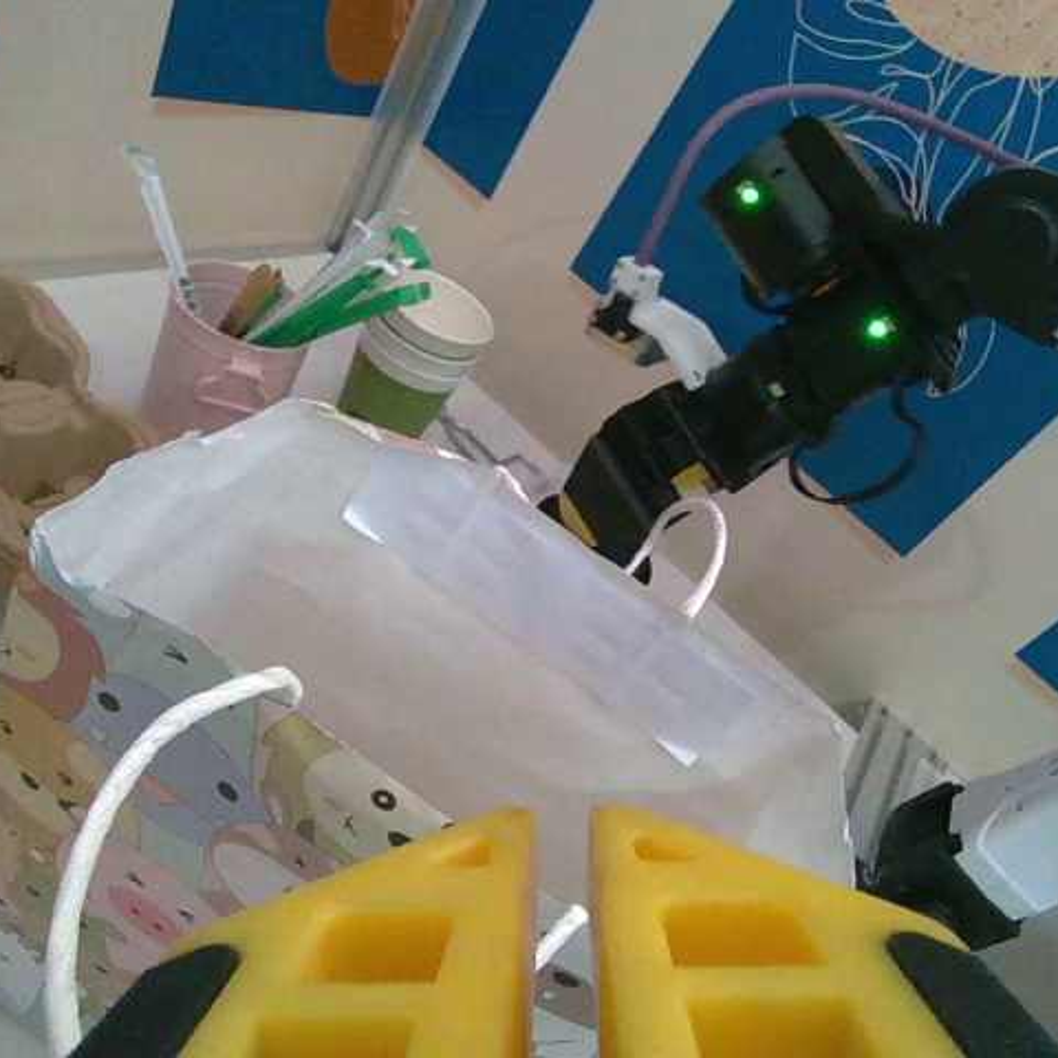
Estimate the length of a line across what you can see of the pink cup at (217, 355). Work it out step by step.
True size ≈ 8.3 cm
Endpoints: (160, 339), (293, 377)
Size in the image = √((293 − 160)² + (377 − 339)²) = 138 px
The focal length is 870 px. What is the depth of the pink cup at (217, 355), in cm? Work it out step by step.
Distance = focal length × true size / size in the image = 870 × 8.3 / 138 = 52.3 cm
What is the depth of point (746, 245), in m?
0.406
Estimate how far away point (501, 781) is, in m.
0.330
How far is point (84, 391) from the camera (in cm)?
47.4
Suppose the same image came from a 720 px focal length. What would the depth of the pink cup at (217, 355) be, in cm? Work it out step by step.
Distance = focal length × true size / size in the image = 720 × 8.3 / 138 = 43.3 cm
